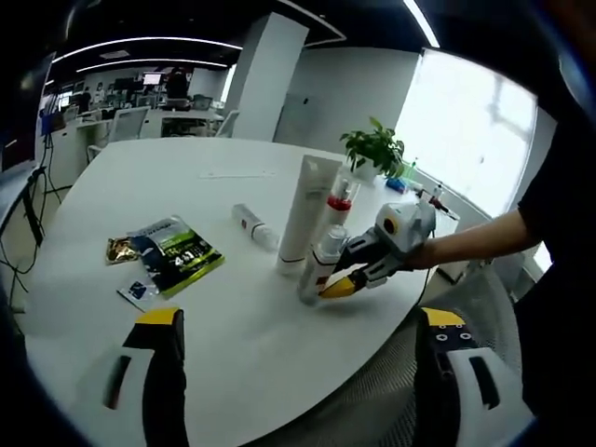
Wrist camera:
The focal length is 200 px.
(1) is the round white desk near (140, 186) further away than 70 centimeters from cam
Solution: No
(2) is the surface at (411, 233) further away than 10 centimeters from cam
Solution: Yes
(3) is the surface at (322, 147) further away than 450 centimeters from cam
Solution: No
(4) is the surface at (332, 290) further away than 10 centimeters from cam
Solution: Yes
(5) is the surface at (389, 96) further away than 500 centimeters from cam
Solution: No
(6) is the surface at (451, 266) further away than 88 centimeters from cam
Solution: Yes
